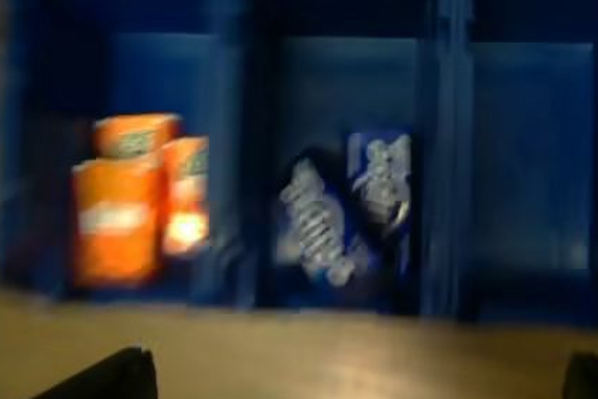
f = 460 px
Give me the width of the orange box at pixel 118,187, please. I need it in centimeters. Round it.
Looks like 4 cm.

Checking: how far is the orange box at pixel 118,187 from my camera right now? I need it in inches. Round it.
It's about 9 in away.

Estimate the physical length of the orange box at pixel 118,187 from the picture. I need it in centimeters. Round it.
6 cm, roughly.

